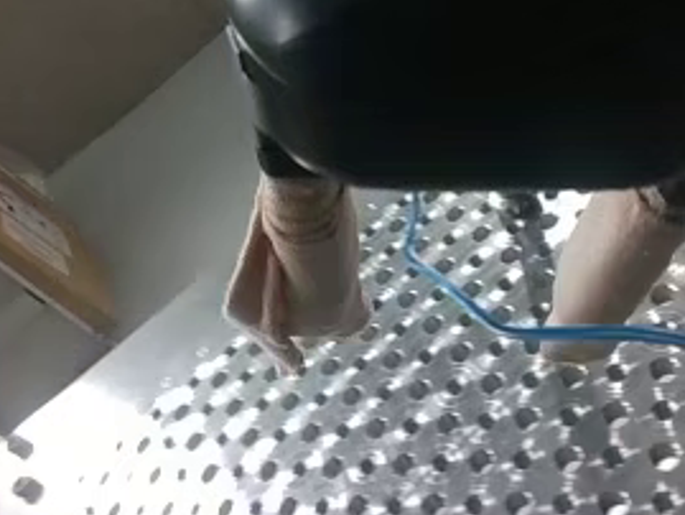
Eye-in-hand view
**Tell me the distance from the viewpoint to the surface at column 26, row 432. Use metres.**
0.384

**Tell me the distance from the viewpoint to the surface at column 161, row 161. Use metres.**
2.094

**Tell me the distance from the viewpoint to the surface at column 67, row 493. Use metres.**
0.340

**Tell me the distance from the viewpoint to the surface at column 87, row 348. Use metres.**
1.630

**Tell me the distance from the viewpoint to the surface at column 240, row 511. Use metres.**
0.282

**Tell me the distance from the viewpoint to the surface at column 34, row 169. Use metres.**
2.364

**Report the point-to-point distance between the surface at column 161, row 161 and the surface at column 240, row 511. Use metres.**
1.894

